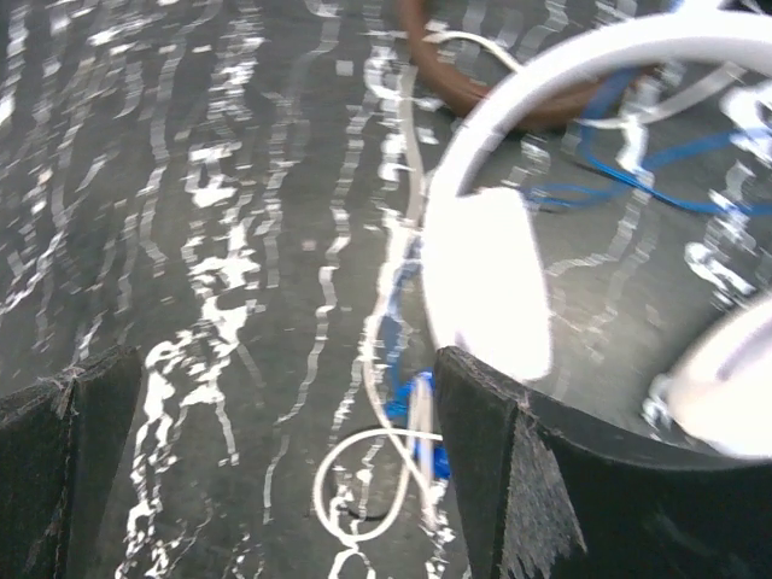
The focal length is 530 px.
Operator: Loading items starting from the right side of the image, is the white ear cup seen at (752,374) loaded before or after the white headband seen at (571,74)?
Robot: before
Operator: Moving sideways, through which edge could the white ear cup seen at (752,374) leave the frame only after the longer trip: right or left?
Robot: left
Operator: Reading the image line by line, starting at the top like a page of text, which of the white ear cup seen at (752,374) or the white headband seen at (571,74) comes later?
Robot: the white ear cup
